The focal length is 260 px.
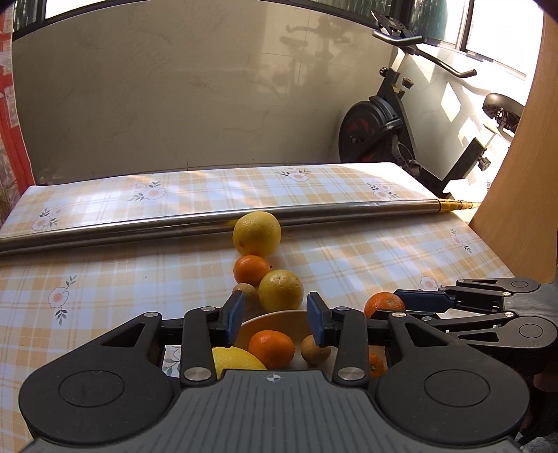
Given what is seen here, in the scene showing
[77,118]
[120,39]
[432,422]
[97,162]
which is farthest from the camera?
[97,162]

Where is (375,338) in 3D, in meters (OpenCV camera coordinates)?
(0.039, 0.040, 0.091)

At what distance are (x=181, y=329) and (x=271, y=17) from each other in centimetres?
146.4

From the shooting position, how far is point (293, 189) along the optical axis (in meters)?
0.46

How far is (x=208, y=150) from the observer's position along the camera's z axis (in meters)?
1.41

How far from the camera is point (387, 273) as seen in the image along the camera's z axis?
1.081 ft

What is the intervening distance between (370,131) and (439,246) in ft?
3.31

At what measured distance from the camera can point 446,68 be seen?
86.9 cm

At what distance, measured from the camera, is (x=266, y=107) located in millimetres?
1341

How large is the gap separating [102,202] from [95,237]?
0.379 ft

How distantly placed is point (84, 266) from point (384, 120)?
1285mm

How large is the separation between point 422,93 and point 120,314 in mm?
1584

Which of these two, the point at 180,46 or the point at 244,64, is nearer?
the point at 180,46

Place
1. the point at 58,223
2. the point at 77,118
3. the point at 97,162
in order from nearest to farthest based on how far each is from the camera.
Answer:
the point at 58,223
the point at 77,118
the point at 97,162

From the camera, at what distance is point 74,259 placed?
26.9 centimetres

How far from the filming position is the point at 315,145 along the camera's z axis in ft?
5.21

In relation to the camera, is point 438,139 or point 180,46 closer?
point 180,46

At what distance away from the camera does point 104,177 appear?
4.164ft

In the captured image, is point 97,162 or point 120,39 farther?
point 97,162

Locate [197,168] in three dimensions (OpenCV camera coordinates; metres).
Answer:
(-0.453, -0.394, 1.450)

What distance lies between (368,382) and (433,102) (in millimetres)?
1506

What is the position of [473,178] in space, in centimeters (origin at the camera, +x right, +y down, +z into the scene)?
(68.9, -19.6, 69.5)

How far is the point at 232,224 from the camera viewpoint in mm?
338
